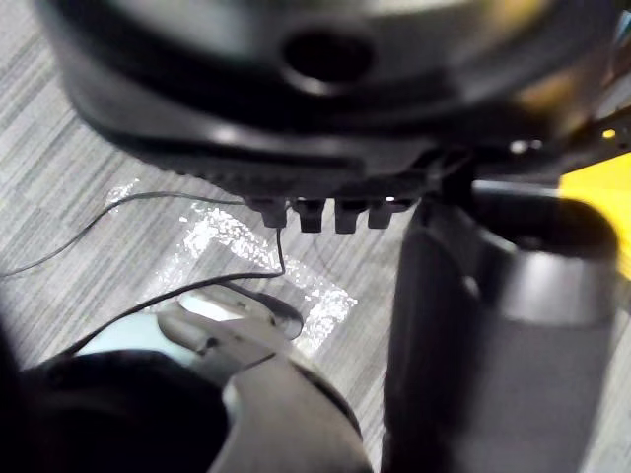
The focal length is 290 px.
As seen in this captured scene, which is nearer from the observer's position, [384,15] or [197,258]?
[384,15]

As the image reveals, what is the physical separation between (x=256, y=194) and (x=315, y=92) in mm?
38

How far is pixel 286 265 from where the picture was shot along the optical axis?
2.086ft

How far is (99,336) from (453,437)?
0.378ft

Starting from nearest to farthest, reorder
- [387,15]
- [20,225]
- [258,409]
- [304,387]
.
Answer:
[387,15] → [258,409] → [304,387] → [20,225]

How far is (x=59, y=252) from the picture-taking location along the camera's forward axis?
59.9cm

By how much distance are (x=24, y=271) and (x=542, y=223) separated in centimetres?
85.4

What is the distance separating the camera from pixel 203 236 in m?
0.62

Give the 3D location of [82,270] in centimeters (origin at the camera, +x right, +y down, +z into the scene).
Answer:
(-50.5, 3.5, 60.4)

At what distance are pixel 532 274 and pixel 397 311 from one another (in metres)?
0.03

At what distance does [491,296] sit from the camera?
43mm

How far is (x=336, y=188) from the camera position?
0.07m

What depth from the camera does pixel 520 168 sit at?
4.9 centimetres

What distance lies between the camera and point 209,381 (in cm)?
9.2

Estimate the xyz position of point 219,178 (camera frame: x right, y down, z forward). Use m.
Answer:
(-0.024, -0.016, 0.065)

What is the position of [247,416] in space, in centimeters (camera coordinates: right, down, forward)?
(-2.3, 4.7, 8.5)

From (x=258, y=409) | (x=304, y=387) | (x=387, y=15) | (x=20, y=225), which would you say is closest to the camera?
(x=387, y=15)

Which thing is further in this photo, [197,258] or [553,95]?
[197,258]

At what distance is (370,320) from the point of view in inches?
25.99

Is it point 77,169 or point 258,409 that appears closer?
point 258,409

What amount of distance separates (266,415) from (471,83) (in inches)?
3.80

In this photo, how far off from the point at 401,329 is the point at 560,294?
2.9cm

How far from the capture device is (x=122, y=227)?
607 millimetres
